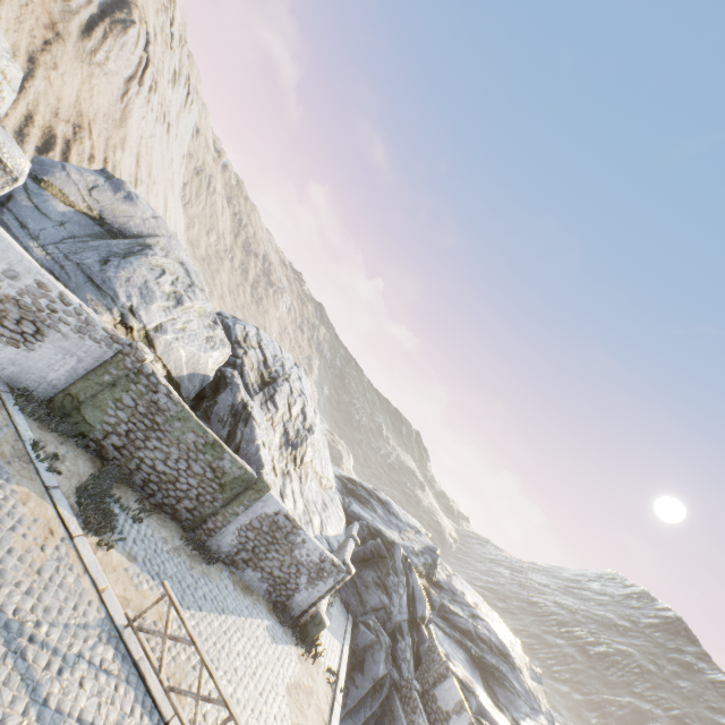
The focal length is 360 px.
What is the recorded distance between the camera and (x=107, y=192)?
47.6 ft

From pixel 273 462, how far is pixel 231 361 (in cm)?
594

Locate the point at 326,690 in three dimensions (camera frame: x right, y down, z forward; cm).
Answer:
(-139, 1279, 1414)

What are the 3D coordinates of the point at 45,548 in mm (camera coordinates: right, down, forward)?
(-6970, 4102, 7980)

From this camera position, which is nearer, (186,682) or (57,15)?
(186,682)

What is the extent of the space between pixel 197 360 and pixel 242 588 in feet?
29.6

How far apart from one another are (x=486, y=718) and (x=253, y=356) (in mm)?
27013

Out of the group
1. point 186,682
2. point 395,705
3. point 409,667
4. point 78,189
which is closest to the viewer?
point 186,682

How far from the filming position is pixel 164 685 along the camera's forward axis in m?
7.96

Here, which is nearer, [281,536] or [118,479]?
[118,479]

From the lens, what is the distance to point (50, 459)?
32.1ft

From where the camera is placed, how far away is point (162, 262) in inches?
594

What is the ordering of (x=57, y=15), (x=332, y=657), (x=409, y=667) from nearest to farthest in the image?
(x=332, y=657)
(x=409, y=667)
(x=57, y=15)

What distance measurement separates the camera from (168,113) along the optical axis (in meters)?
42.6

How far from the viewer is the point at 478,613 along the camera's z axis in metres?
32.0

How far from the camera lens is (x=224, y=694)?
25.9ft

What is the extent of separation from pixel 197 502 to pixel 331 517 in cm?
1227

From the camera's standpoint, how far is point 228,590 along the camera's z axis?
12.9 metres

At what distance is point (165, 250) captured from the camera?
16.6 meters

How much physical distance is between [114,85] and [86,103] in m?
4.23

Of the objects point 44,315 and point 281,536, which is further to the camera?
point 281,536

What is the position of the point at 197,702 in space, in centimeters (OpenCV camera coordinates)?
(-358, 738, 786)

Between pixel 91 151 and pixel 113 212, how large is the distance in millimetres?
17428
